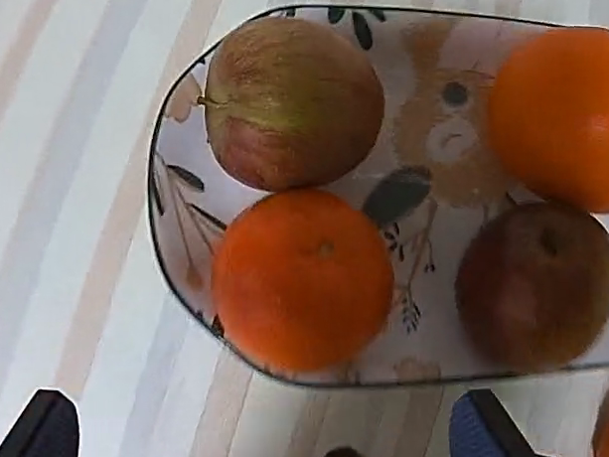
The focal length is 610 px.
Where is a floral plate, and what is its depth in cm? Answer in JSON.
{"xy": [430, 184], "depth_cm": 26.0}
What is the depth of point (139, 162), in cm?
26.3
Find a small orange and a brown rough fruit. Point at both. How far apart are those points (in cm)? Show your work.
Small orange: at (303, 273), depth ≈ 19.4 cm
Brown rough fruit: at (292, 98), depth ≈ 19.8 cm
Difference in the image plane ≈ 5.7 cm
Depth difference = 19.8 − 19.4 = 0.4 cm
Total distance = √(difference in the image plane² + depth difference²) = √(5.7² + 0.4²) = 5.7 cm
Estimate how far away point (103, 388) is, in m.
0.24
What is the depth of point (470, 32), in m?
0.26
